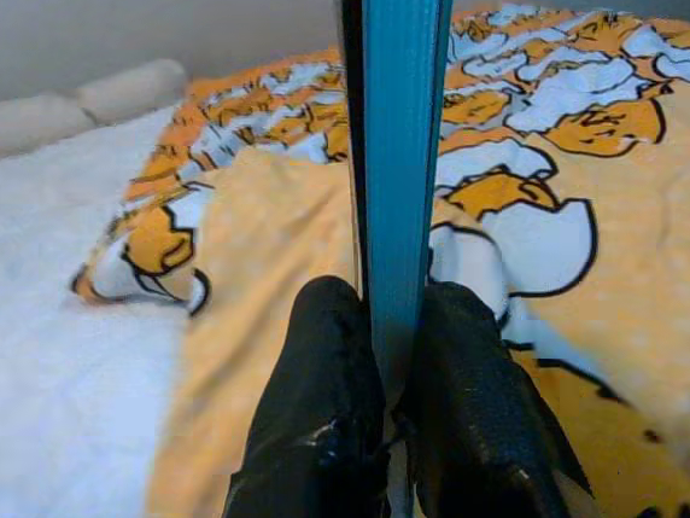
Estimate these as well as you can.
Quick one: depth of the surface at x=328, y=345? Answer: 7.0cm
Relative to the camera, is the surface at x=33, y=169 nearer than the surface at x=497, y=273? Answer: no
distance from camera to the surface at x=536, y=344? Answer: 27.6cm
